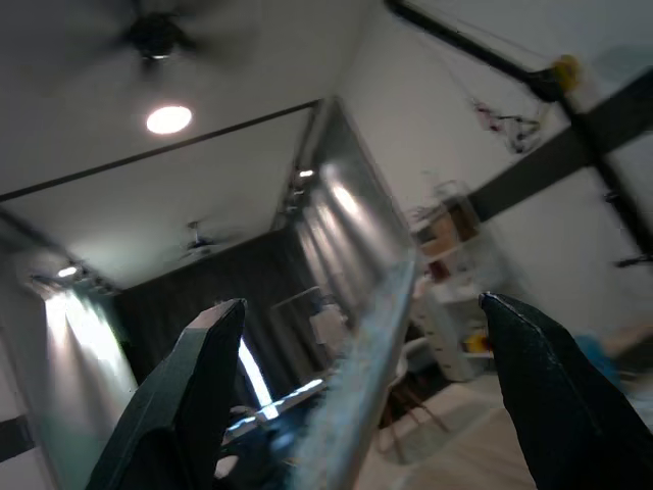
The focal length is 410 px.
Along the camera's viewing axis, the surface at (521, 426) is 88 mm out.
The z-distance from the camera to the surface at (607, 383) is 73 mm.
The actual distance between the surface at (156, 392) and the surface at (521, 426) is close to 75 mm.
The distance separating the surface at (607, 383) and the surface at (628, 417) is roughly 7 mm.
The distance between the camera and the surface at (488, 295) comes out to 107 mm.
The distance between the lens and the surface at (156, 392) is 71 mm.
